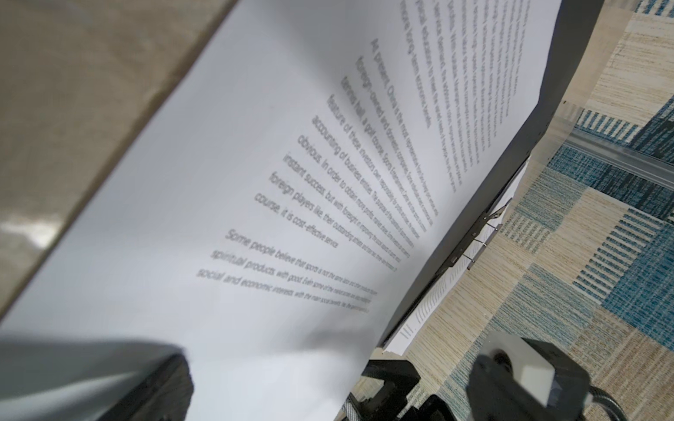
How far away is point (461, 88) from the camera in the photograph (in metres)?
0.12

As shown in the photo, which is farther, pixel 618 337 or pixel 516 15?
pixel 618 337

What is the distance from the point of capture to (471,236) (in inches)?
13.41

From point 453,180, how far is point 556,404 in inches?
4.97

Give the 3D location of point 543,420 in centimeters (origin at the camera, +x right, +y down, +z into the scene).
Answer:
(4.6, 4.4, 6.7)

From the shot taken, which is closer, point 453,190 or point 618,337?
point 453,190

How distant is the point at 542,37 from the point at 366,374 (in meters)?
0.23

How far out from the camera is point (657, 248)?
2.128 ft

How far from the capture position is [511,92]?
16.4 cm

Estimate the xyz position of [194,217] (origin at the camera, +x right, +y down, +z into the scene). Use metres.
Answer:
(-0.030, 0.001, 0.061)

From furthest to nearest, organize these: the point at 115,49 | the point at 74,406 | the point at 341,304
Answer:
the point at 341,304 → the point at 74,406 → the point at 115,49

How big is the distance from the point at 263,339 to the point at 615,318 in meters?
0.85

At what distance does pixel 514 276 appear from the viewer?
0.75m

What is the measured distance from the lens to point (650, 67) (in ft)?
1.61

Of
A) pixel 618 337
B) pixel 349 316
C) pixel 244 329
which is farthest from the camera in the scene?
pixel 618 337

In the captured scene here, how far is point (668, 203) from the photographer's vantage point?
0.66 meters

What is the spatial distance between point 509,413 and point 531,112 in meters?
0.22

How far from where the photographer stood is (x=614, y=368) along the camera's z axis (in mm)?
638

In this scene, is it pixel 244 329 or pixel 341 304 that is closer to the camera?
pixel 244 329

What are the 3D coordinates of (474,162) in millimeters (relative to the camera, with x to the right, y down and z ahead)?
(88, -29, 188)

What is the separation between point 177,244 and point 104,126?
0.03 meters

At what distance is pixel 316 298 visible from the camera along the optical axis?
12.8 centimetres

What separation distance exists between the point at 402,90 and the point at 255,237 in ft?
0.20
